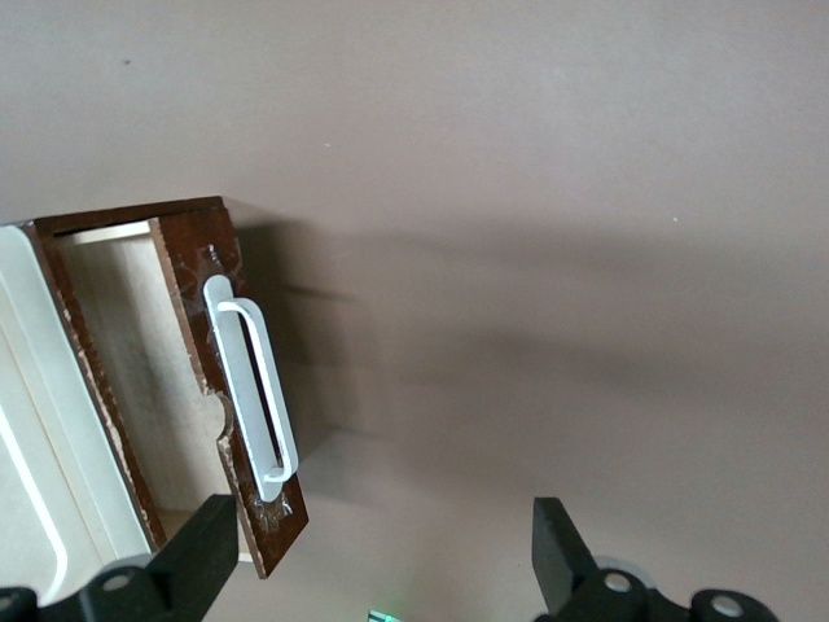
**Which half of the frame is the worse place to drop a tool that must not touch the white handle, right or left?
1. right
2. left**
2

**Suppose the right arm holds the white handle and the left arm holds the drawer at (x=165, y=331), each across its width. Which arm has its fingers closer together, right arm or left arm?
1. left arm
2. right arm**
2

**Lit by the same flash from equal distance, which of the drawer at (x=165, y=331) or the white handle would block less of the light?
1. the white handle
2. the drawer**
1

